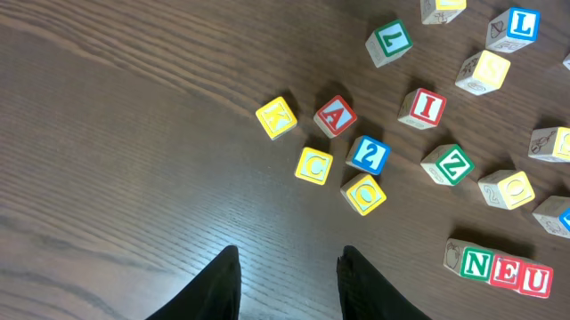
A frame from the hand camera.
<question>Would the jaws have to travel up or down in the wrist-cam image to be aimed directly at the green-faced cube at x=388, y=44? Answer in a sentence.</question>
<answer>Head up to aim at the green-faced cube at x=388, y=44.</answer>
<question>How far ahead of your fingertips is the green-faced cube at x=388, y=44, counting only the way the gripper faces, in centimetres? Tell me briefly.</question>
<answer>22.7 centimetres ahead.</answer>
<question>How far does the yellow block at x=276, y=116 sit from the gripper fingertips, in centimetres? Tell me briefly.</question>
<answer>Approximately 19.4 centimetres.</answer>
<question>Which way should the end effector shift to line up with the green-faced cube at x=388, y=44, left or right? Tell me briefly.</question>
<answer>Right.</answer>
